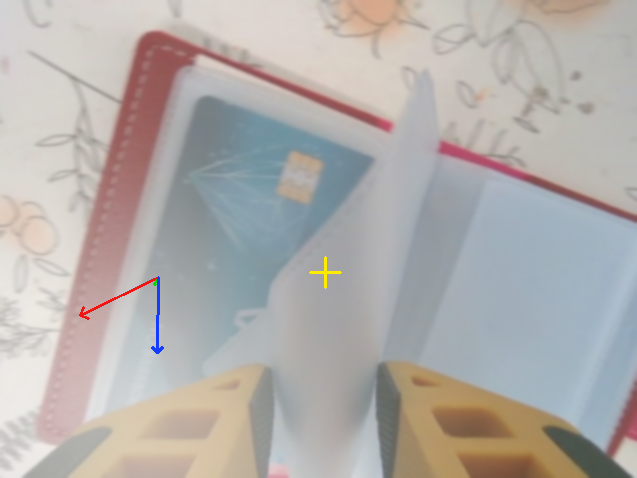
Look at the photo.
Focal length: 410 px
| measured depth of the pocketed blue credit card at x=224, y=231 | 11 centimetres |
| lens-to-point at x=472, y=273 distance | 11 centimetres |
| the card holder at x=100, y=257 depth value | 10 centimetres |
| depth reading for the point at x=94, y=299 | 11 centimetres |
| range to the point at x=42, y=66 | 10 centimetres |
